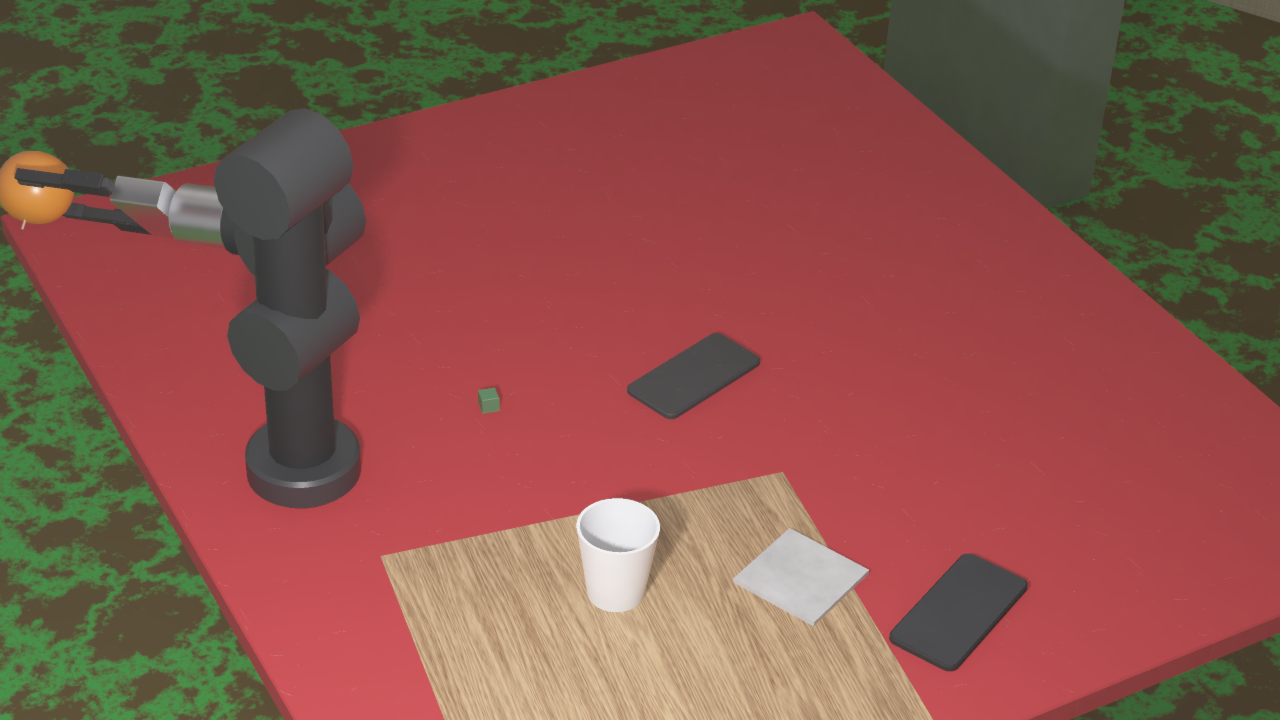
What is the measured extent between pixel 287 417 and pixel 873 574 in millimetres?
600

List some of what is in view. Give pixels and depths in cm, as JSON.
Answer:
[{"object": "tile", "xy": [801, 576], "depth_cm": 232.5}, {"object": "phone", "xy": [693, 376], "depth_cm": 256.6}]

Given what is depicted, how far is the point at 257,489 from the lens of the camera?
2391 millimetres

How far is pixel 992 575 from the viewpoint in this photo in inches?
91.85

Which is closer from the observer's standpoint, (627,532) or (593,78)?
(627,532)

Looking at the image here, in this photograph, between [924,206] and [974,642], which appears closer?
[974,642]

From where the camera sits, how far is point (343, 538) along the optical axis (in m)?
2.355

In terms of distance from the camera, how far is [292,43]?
170.05 inches

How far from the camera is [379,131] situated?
2.945 m

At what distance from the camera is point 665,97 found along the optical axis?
3.032 m

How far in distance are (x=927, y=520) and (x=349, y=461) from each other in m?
0.589

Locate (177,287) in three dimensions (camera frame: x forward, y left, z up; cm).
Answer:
(267.5, 52.2, 8.2)

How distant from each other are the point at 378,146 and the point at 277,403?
65.8 centimetres

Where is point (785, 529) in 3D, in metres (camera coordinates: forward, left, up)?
(2.387, -0.147, -0.171)

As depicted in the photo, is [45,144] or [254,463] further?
[45,144]

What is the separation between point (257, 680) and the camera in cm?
305.7

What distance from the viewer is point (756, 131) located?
2.975 metres

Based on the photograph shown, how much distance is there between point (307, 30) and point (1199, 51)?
5.428ft
